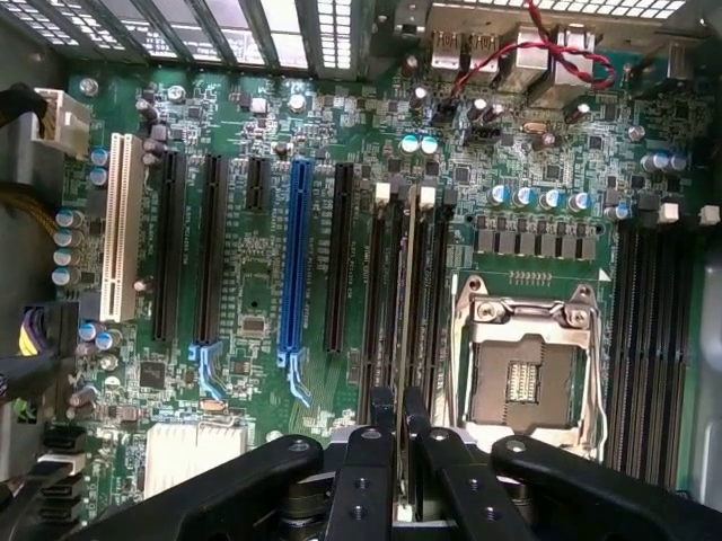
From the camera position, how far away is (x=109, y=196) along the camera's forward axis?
0.20m

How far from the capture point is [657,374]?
0.22m

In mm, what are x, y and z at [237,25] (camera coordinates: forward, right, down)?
(175, -49, -100)

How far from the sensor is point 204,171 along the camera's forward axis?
0.21 m

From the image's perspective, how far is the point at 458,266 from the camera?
219 millimetres

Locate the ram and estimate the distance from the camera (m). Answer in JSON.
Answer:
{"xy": [403, 293], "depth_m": 0.214}

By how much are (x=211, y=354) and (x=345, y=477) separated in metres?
0.13

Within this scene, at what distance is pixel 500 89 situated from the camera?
0.710 feet

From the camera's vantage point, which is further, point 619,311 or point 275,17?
point 619,311

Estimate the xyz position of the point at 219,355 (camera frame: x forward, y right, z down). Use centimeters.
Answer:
(21.6, -6.9, 3.9)

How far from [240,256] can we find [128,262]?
0.166ft

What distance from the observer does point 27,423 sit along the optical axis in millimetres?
188

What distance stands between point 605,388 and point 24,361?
0.25 meters

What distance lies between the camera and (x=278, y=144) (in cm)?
21.2

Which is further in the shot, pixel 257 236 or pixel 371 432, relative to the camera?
pixel 257 236

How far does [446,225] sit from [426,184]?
0.02 metres

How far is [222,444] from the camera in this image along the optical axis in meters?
0.21
